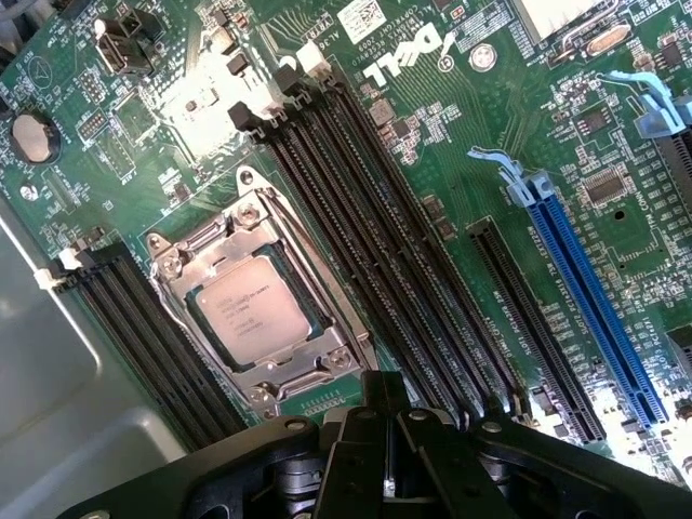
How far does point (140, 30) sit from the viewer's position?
15.0cm

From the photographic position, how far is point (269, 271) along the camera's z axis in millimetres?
167

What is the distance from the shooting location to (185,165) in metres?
0.172

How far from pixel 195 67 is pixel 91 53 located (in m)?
0.047

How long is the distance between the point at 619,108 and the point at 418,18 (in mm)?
67

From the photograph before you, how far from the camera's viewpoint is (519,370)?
0.160 metres

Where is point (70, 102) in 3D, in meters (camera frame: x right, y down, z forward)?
(-0.116, -0.068, 0.177)

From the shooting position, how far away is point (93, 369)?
8.10 inches

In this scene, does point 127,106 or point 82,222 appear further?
point 82,222

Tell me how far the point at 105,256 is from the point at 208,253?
0.156 ft

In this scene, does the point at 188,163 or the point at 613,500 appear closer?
the point at 613,500

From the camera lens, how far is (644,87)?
0.123m

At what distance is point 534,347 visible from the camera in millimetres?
146

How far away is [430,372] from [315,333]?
0.048m

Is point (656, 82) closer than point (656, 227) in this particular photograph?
Yes

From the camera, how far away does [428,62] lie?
137 millimetres

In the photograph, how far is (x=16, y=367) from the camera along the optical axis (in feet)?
0.586

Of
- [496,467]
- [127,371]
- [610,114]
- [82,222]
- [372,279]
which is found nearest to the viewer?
[496,467]

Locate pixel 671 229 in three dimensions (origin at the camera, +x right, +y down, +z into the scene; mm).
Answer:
(103, -11, 133)

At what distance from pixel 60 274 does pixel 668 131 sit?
225 millimetres

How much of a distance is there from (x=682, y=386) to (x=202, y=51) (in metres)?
0.209

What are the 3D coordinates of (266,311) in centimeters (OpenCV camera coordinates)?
(-3.2, 1.9, 17.3)

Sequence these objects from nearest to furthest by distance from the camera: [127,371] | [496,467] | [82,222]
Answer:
[496,467] → [82,222] → [127,371]
